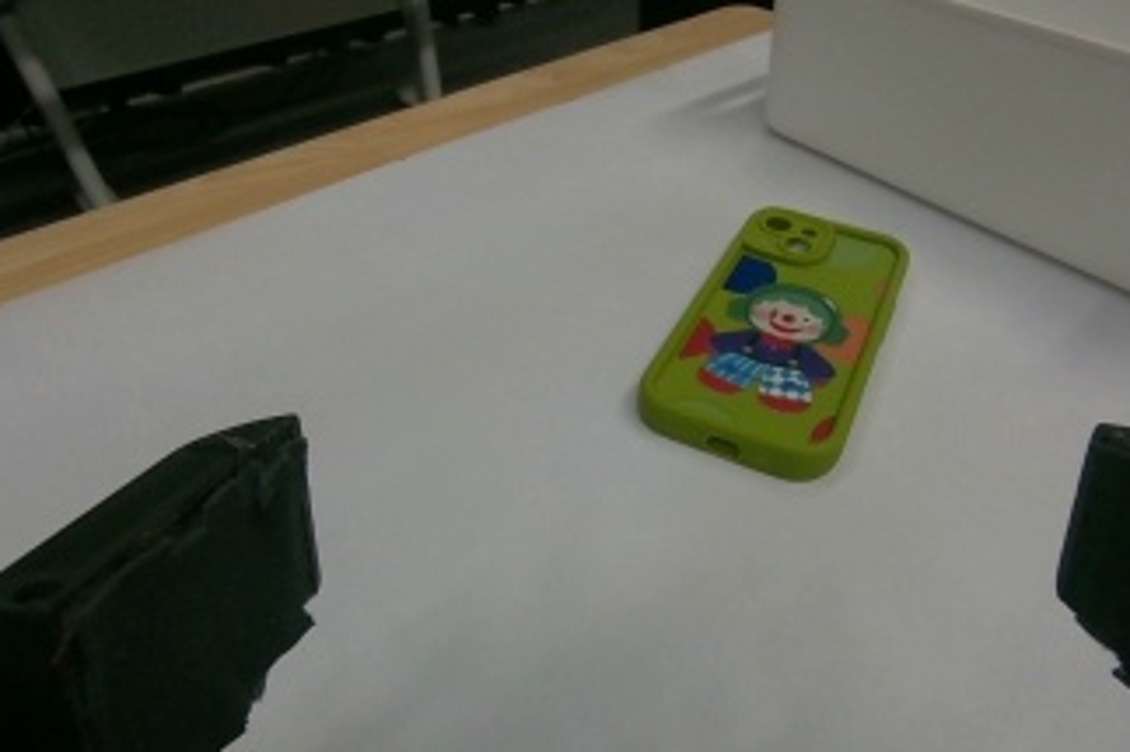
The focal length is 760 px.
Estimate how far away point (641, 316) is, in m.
0.323
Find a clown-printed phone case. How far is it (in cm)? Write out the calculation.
Pixel: (757, 376)
Edges: (689, 304), (866, 369)
Span in pixels = √((866 - 689)² + (369 - 304)²) = 189 px
True span ≈ 7.4 cm
Distance from the camera = focal length · true span / span in pixels = 760 · 7.4 / 189 = 29.8 cm
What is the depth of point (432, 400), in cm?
28.5
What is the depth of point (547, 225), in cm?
37.1
